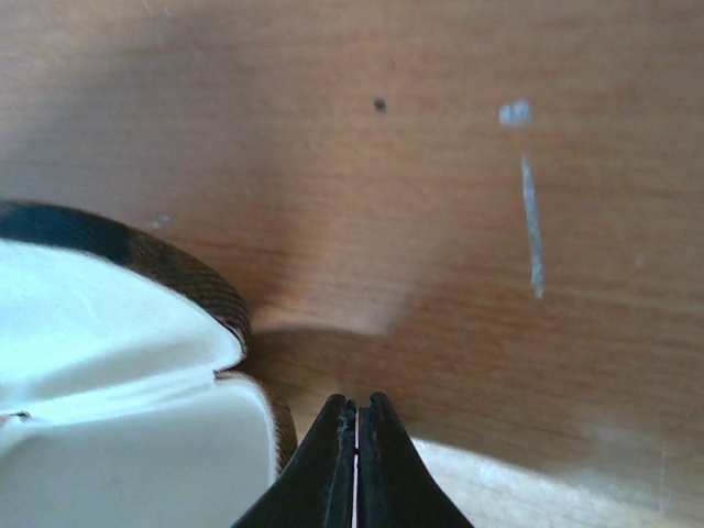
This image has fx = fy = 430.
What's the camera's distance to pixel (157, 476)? Approximately 114 mm
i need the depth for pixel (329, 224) Approximately 90 mm
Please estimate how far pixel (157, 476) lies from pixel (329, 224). Approximately 84 mm
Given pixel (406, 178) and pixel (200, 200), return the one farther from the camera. Pixel (200, 200)
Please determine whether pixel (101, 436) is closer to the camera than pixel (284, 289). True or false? False
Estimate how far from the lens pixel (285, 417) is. Approximately 99 mm
